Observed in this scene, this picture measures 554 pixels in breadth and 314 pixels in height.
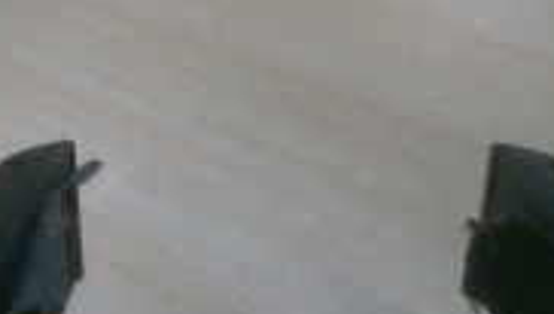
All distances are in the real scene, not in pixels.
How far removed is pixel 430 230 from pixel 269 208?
0.112 ft

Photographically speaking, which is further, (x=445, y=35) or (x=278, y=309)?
(x=445, y=35)

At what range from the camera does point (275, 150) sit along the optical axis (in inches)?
6.03

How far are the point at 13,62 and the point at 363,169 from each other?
94mm

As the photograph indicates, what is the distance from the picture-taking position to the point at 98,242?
0.141 m

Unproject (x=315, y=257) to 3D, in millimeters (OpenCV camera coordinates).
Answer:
(8, 21, 139)

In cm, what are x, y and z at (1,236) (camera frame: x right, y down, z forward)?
(-3.0, 0.9, 6.9)

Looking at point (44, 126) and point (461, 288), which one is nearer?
point (461, 288)

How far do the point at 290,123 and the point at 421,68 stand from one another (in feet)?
0.118

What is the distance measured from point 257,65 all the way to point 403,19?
0.040 metres

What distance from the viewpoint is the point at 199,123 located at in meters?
0.157

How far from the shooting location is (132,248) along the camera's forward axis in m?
0.140

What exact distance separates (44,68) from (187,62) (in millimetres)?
37

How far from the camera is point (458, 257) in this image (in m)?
0.139

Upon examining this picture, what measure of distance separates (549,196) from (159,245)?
83 millimetres

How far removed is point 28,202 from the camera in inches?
3.01

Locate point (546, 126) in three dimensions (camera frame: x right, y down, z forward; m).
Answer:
(0.061, -0.007, 0.156)

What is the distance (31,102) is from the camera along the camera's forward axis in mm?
161

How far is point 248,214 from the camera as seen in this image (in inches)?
5.68

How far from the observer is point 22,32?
0.173 meters
